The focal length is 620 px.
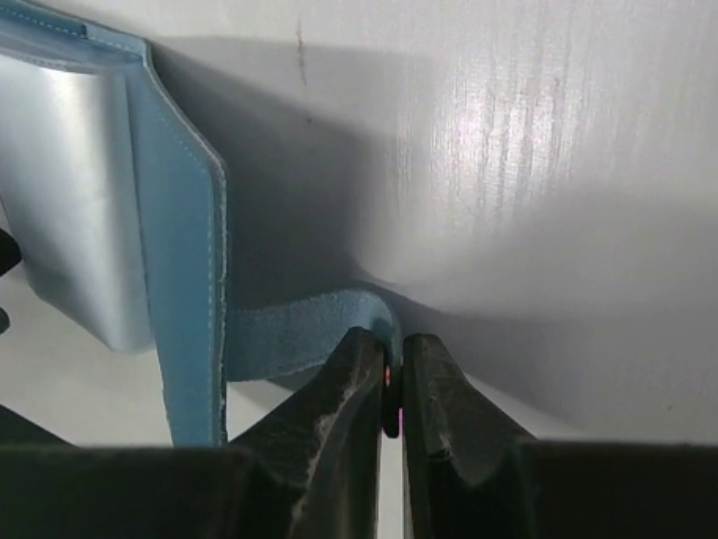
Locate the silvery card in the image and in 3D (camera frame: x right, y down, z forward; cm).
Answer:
(57, 194), at (-8.0, -2.0, 16.8)

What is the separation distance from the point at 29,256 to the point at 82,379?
0.076 meters

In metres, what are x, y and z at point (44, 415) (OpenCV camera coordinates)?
(-0.150, 0.070, 0.302)

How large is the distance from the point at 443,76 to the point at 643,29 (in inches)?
1.54

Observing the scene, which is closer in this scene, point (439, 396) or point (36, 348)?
point (439, 396)

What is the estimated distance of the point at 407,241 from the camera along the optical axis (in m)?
0.146

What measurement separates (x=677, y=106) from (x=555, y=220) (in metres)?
0.032

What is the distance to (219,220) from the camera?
147 mm

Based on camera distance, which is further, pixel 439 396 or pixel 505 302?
pixel 505 302

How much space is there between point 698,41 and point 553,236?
0.045 metres

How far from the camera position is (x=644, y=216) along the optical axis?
0.114 meters

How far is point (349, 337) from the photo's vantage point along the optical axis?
0.131 meters

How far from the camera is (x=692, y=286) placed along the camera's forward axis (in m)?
0.115

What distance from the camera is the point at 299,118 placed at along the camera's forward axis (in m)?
0.148

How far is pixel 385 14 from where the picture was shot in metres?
0.126

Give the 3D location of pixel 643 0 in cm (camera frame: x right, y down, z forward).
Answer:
(4.9, -4.6, 10.0)

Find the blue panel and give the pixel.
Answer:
(187, 271)

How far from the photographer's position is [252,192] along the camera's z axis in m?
0.165

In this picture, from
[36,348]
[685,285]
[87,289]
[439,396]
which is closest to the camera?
[439,396]
